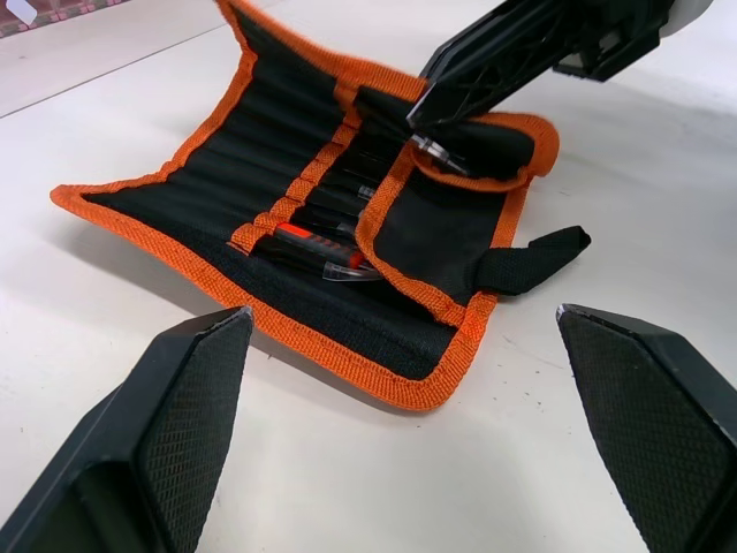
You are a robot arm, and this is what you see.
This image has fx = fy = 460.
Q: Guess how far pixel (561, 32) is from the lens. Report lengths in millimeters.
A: Depth: 172 millimetres.
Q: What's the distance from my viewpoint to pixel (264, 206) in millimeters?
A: I'd say 196 millimetres.
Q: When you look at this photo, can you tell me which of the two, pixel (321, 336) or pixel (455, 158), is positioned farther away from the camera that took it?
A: Pixel (455, 158) is further away.
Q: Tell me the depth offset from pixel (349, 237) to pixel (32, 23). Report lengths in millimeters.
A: Roughly 157 millimetres farther from the camera.
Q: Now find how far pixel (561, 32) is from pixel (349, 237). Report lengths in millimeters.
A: That's roughly 113 millimetres.
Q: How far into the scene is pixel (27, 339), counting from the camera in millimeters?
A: Roughly 157 millimetres from the viewpoint.
